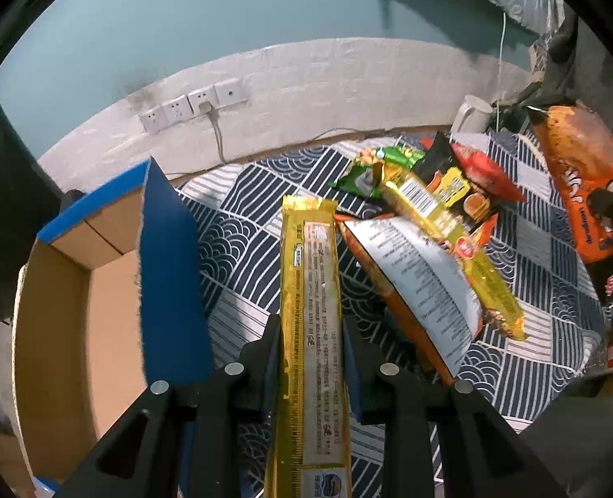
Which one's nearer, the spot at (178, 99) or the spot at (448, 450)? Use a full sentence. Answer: Of the spot at (178, 99) and the spot at (448, 450), the one in front from the camera's view is the spot at (448, 450).
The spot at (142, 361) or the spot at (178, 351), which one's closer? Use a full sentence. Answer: Of the spot at (178, 351) and the spot at (142, 361), the shallower in depth is the spot at (142, 361).
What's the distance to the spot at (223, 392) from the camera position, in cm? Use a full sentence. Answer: The spot at (223, 392) sits 6.5 cm from the camera.
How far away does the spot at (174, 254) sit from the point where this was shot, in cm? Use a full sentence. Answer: The depth of the spot at (174, 254) is 19.8 cm.
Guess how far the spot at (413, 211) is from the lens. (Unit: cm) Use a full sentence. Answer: From where the picture was taken, the spot at (413, 211) is about 19.6 cm away.
